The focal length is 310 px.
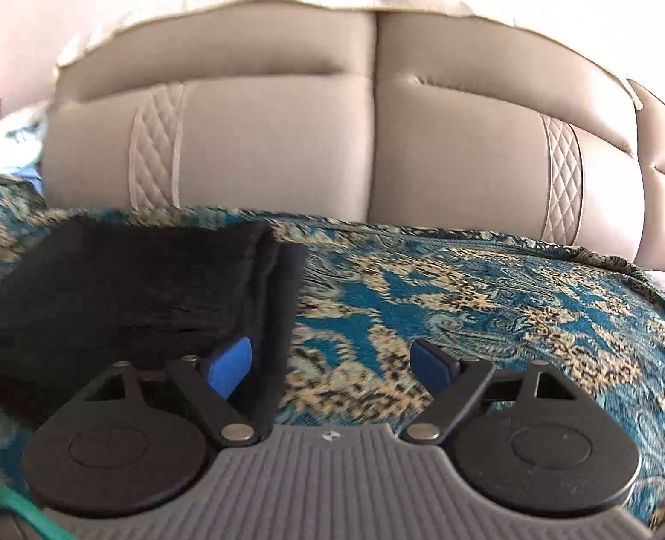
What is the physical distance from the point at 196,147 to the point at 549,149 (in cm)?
55.4

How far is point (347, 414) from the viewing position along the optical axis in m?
0.166

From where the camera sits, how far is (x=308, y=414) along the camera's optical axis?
16.4cm

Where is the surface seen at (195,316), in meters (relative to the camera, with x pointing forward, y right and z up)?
(0.182, -0.084, -0.029)

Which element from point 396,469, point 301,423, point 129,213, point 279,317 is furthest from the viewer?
point 129,213

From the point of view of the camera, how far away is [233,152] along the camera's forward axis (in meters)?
0.417

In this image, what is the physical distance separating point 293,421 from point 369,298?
13.2 cm

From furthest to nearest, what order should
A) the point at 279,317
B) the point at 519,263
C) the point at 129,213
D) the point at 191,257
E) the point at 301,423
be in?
the point at 129,213 > the point at 519,263 > the point at 191,257 > the point at 279,317 > the point at 301,423

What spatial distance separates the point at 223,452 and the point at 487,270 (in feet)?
1.131

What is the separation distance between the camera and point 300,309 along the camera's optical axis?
24.5 cm

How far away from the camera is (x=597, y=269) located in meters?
0.384

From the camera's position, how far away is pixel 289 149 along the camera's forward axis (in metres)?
0.424

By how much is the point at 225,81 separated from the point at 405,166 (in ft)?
1.016

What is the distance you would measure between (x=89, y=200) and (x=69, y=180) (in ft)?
0.247

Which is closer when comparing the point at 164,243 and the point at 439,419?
the point at 439,419

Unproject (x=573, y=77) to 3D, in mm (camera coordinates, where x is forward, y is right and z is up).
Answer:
(391, 461, 364)

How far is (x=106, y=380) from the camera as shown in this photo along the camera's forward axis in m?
0.069

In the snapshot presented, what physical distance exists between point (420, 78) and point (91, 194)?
0.584 meters

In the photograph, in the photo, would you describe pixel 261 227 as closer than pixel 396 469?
No

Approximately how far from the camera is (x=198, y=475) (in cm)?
4.4

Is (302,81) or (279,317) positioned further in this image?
(302,81)

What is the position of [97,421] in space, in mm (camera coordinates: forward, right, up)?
(50, -51, -34)

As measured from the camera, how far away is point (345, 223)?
0.432 m
